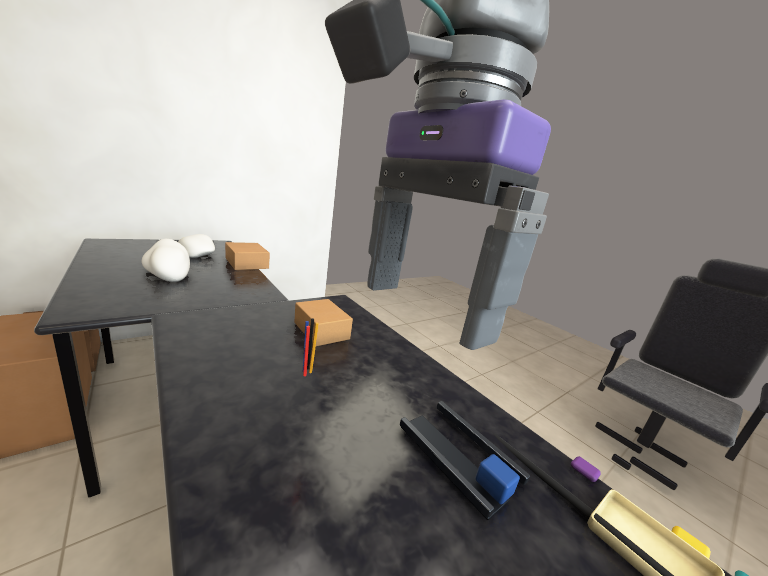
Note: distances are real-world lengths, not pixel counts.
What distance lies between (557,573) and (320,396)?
53.9 cm

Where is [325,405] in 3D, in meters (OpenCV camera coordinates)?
(-0.140, 0.281, 0.730)

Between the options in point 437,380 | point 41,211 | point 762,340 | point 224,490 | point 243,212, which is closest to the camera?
point 224,490

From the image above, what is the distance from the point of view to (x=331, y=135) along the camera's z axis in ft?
7.98

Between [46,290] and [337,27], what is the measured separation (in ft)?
8.36

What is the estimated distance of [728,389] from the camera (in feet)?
5.13

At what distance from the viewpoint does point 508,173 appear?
0.16 meters

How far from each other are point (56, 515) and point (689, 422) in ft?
8.35

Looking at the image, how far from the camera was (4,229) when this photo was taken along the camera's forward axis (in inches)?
62.83

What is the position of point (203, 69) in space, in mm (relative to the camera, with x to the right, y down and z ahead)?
(-1087, -1316, 1841)

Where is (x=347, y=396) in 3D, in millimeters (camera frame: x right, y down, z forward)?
(-92, 274, 772)

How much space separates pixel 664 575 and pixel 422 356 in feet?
2.16

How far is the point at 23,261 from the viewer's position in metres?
1.68

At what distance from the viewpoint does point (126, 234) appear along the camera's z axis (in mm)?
1895

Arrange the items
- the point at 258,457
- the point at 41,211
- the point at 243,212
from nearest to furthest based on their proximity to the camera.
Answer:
the point at 258,457
the point at 41,211
the point at 243,212

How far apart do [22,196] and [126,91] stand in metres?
0.77

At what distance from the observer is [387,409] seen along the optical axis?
750 millimetres

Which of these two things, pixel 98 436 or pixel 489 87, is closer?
pixel 489 87

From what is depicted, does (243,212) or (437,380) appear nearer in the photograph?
(437,380)

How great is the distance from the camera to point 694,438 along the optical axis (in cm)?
201.0

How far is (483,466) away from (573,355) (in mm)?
2867

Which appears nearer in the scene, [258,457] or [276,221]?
[258,457]

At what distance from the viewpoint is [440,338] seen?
281.9cm
